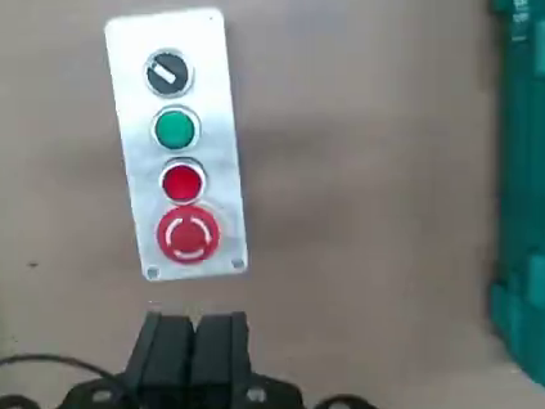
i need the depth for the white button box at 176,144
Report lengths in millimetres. 295
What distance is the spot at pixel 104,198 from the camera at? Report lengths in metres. 0.38
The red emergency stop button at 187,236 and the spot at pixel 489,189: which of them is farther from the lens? spot at pixel 489,189
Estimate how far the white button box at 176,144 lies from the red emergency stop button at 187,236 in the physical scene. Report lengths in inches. 2
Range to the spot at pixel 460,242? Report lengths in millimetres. 418
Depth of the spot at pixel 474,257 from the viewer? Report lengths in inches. 17
